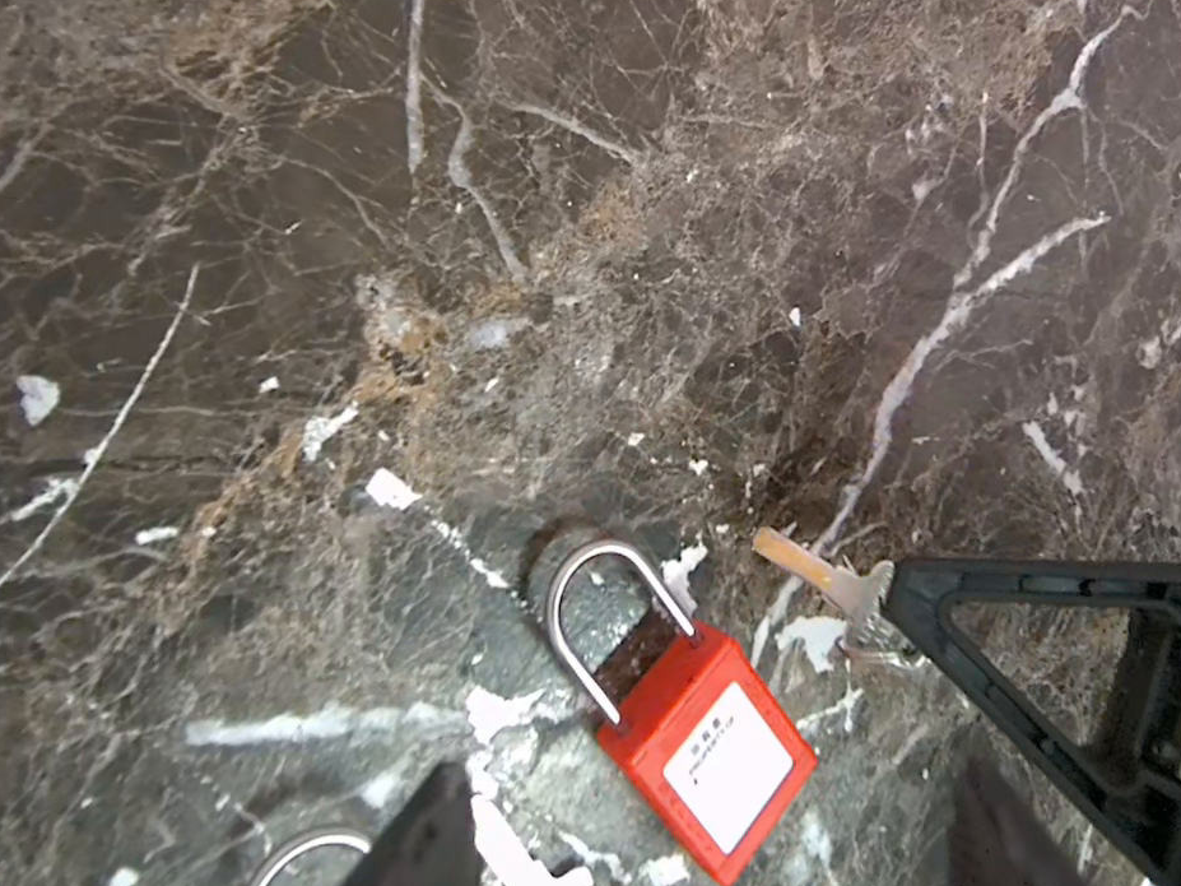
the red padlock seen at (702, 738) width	0.040 metres
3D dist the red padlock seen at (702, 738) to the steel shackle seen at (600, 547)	0.051 metres
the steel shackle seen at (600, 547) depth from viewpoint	0.211 metres
